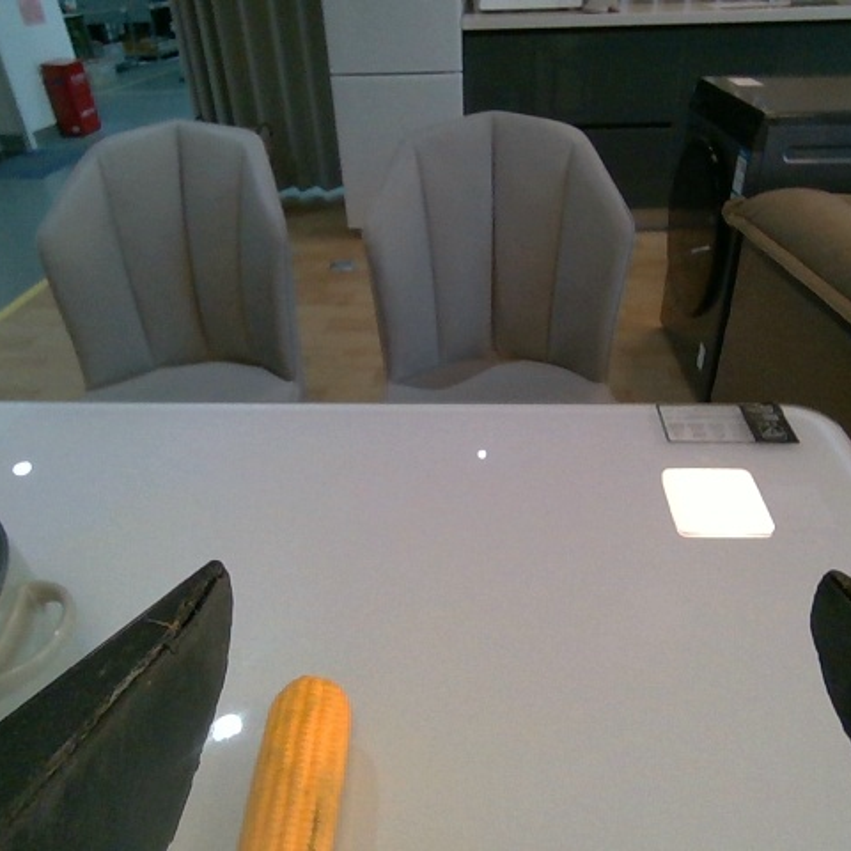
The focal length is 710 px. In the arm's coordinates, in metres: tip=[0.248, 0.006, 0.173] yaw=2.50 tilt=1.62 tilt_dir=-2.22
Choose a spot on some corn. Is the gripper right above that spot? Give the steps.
Corn: at (298, 765)
Going straight down, the gripper lands: below the image
Gap right in the image ≈ -0.104 m
Gap up in the image ≈ 0.176 m
Image right, in the arm's axes = (cos(yaw), sin(yaw)) = (cos(2.50), sin(2.50)) = (-0.801, 0.598)
Image up, in the arm's axes = (-sin(yaw), cos(yaw)) = (-0.598, -0.801)
Move = gap right · image right + gap up · image up = -0.104 · (-0.801, 0.598) + 0.176 · (-0.598, -0.801) = (-0.022, -0.203) m
New position = tip + move = (0.248, 0.006) + (-0.022, -0.203) = (0.226, -0.197) m
Length of the move = √((-0.022)² + (-0.203)²) = 0.204 m
Lined up (within 0.02 m)? 0.204 ≥ 0.02, so no
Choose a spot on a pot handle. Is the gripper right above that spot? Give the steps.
Pot handle: at (20, 640)
Going straight down, the gripper lands: below the image
Gap right in the image ≈ -0.253 m
Gap up in the image ≈ 0.207 m
Image right, in the arm's axes = (cos(yaw), sin(yaw)) = (cos(2.50), sin(2.50)) = (-0.801, 0.598)
Image up, in the arm's axes = (-sin(yaw), cos(yaw)) = (-0.598, -0.801)
Move = gap right · image right + gap up · image up = -0.253 · (-0.801, 0.598) + 0.207 · (-0.598, -0.801) = (0.079, -0.317) m
New position = tip + move = (0.248, 0.006) + (0.079, -0.317) = (0.327, -0.311) m
Length of the move = √(0.079² + (-0.317)²) = 0.327 m
Lined up (within 0.02 m)? 0.327 ≥ 0.02, so no
